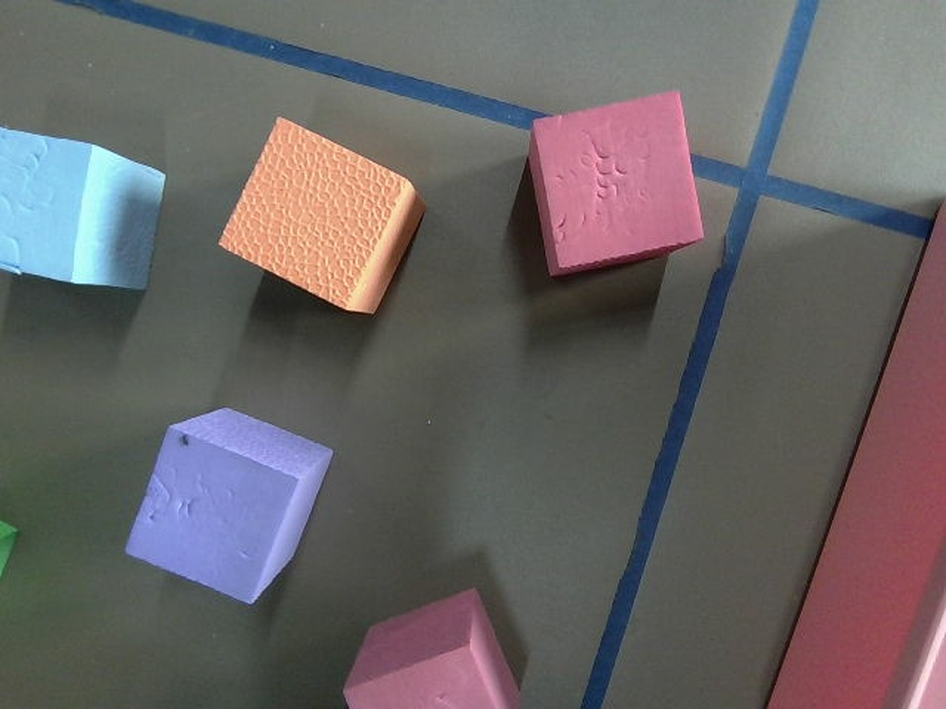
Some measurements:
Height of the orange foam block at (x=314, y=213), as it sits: 59 mm.
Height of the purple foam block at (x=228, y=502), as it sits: 59 mm.
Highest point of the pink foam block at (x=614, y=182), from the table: 56 mm.
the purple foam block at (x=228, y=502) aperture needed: 71 mm.
